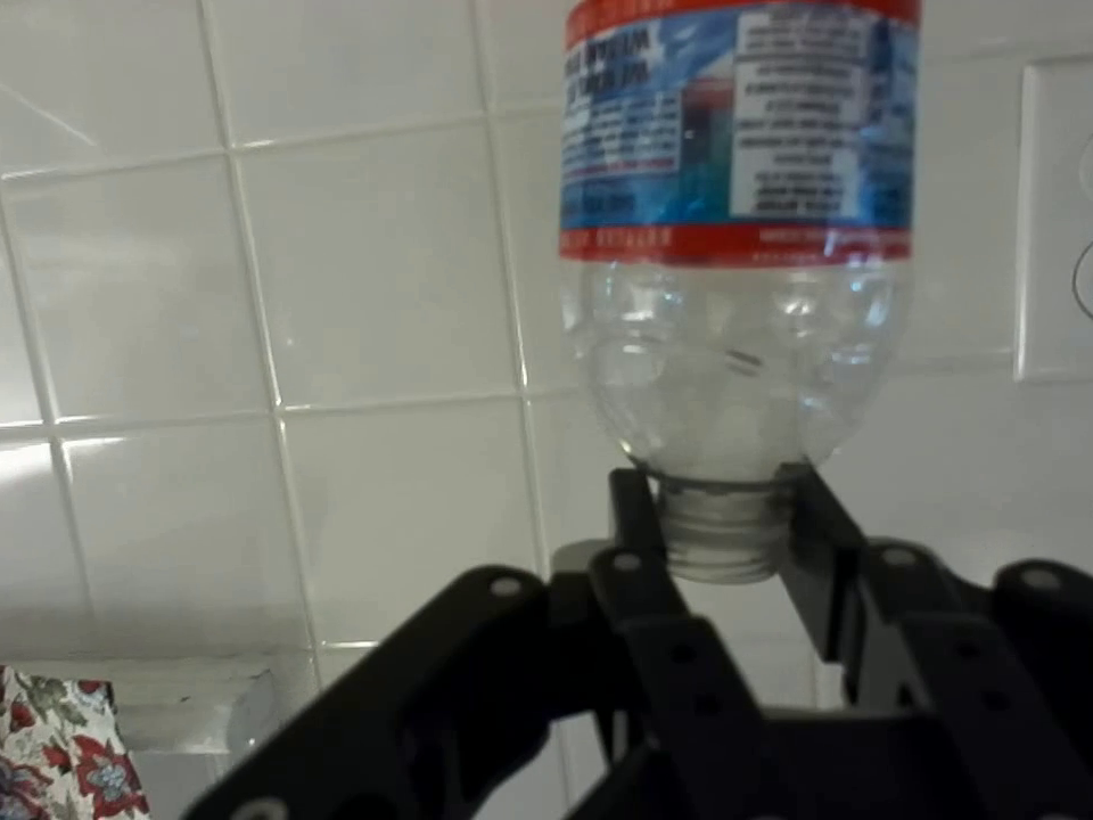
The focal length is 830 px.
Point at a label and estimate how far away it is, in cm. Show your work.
Pixel: (739, 100)
Opposite edges: (564, 133), (913, 133)
Apparent size = 913 - 564 = 349 px
True size ~ 5.8 cm
Distance from the camera = focal length * true size / apparent size = 830 * 5.8 / 349 = 13.8 cm
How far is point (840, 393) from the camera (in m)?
0.147
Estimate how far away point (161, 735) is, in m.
0.352
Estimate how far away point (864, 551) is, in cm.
13.2
